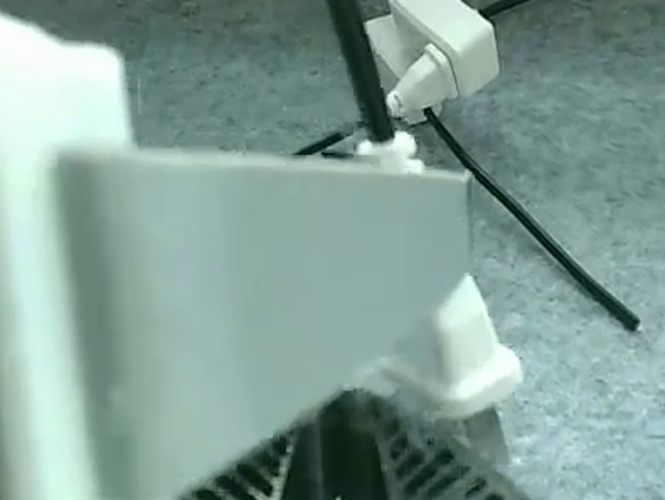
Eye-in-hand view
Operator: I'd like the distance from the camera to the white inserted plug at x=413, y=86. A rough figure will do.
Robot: 30 centimetres
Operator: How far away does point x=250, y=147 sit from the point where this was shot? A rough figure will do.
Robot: 35 centimetres
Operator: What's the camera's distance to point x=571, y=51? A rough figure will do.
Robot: 36 centimetres
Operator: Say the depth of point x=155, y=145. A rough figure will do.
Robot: 36 centimetres
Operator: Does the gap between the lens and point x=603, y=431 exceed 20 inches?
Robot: Nope
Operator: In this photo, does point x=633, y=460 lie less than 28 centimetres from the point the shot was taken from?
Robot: Yep
